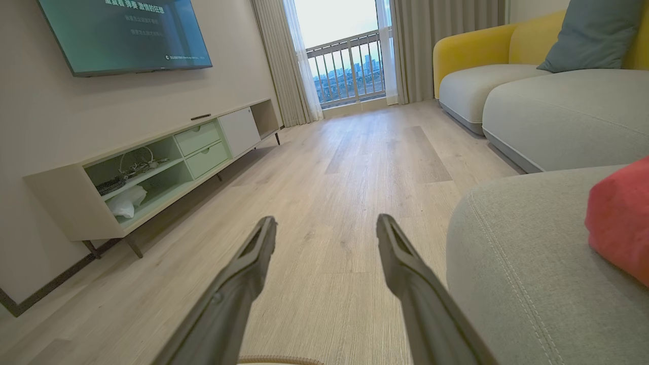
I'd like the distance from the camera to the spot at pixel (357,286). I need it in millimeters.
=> 752 mm
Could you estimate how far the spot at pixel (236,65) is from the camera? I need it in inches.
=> 108.1 in
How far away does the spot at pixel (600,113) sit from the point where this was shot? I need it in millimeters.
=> 659 mm
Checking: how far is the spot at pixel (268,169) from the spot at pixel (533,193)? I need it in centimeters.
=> 184.2 cm
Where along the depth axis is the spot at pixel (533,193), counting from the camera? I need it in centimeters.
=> 37.7 cm
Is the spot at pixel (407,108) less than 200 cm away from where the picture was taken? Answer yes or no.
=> No
